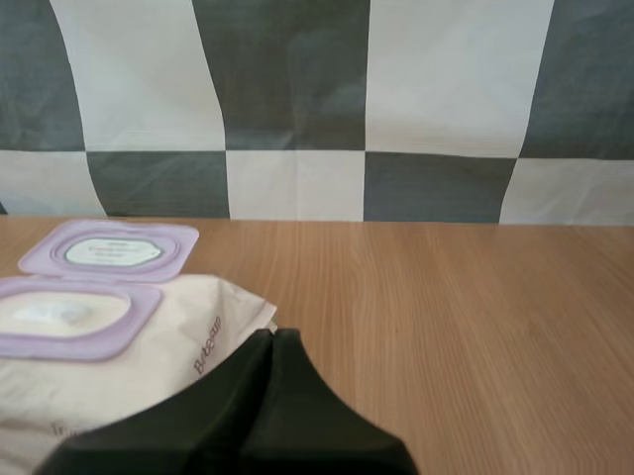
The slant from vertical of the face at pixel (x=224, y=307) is 26 degrees.
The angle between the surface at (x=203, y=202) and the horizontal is 77 degrees.
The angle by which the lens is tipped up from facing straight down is 58 degrees.
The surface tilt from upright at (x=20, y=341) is 85 degrees.
